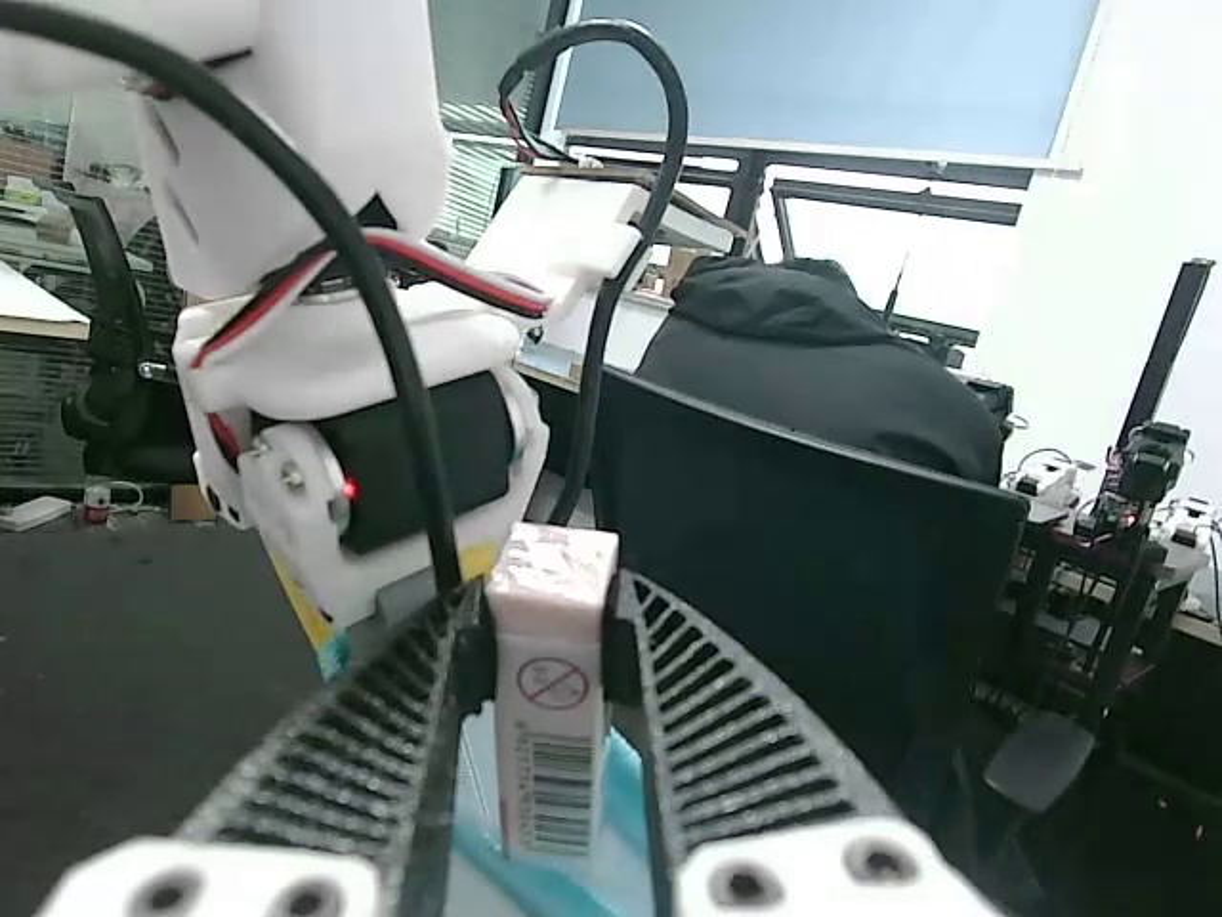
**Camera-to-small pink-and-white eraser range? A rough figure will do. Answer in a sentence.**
From the lens, the small pink-and-white eraser is about 13cm away.

